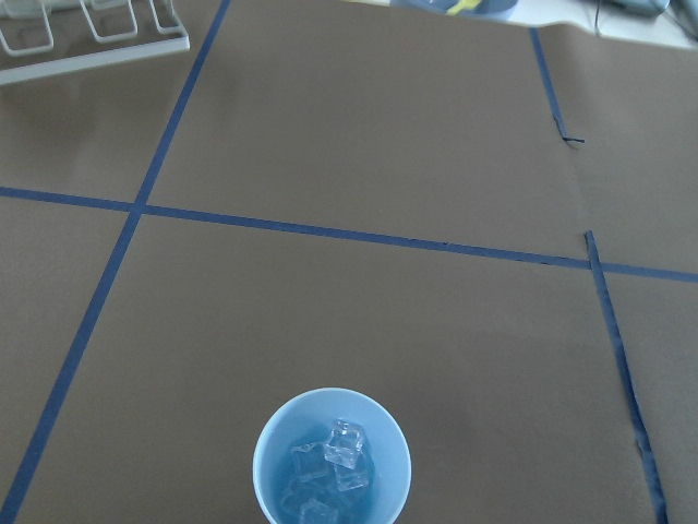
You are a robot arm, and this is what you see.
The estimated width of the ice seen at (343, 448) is 1.9 centimeters.
